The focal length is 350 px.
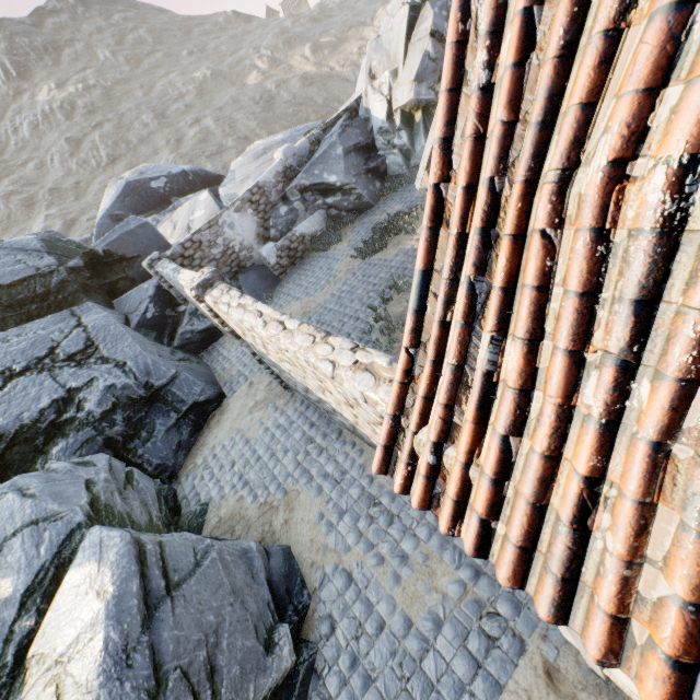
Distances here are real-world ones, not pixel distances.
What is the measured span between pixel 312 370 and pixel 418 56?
13528 millimetres

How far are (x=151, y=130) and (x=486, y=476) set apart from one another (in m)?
65.2

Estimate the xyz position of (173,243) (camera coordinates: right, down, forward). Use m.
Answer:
(-7.73, -4.67, 15.32)

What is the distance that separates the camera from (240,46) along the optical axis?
66.2m

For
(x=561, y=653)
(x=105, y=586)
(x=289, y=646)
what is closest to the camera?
(x=561, y=653)

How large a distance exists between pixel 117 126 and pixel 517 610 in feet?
237

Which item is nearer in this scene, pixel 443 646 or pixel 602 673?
pixel 602 673

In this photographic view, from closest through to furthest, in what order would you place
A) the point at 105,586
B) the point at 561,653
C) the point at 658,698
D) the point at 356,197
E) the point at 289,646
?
the point at 658,698
the point at 561,653
the point at 105,586
the point at 289,646
the point at 356,197

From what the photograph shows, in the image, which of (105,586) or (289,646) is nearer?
(105,586)

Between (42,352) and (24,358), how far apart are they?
36cm

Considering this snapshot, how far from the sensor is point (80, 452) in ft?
24.2

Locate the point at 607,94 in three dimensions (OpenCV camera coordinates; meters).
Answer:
(0.93, -0.92, 1.26)

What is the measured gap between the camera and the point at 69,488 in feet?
17.7

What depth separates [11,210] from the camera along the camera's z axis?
44.1 m

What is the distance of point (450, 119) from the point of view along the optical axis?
5.82 feet

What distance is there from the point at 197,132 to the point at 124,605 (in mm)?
54775

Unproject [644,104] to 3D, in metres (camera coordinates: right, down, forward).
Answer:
(0.97, -0.81, 1.16)

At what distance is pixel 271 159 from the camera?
17.8m

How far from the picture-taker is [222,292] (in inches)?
244

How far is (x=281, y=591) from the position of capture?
4.95 metres

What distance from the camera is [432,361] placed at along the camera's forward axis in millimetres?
1934

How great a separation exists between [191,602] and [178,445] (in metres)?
5.13

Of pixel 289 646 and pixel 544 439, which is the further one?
pixel 289 646
